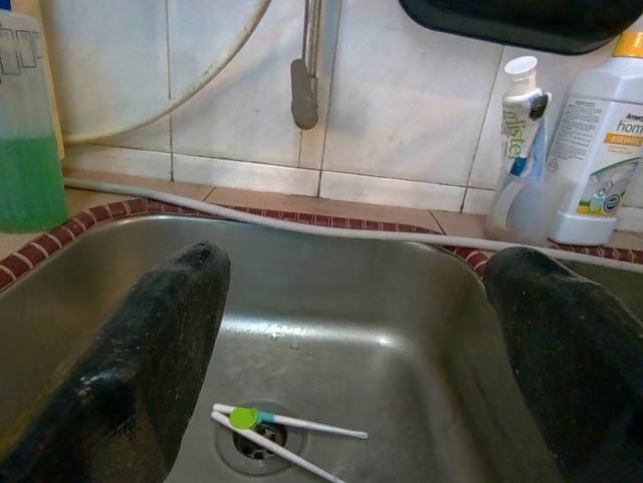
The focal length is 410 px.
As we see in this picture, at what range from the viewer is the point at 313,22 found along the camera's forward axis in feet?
1.409

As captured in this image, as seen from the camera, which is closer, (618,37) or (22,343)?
(22,343)

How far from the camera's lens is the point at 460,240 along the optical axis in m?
0.441

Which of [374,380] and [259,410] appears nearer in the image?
[259,410]

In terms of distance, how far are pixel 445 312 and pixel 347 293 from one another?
0.386 feet

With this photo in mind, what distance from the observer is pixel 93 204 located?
0.436 metres

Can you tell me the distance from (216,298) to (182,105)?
459mm

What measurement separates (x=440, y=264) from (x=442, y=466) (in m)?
0.199

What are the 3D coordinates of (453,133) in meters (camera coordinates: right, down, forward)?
(0.168, -0.130, 0.508)

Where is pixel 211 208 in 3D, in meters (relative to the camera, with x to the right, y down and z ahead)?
(-0.125, -0.030, 0.455)

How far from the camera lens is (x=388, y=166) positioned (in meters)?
0.525

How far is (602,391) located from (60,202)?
42.5cm

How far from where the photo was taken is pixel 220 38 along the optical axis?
0.462 m

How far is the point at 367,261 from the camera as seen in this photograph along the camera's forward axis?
0.473 metres

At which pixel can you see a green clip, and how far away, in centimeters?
[243, 418], 39.3 centimeters

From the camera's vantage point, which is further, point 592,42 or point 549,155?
point 549,155

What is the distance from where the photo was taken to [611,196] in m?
0.456

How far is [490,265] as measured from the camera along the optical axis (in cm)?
10.0
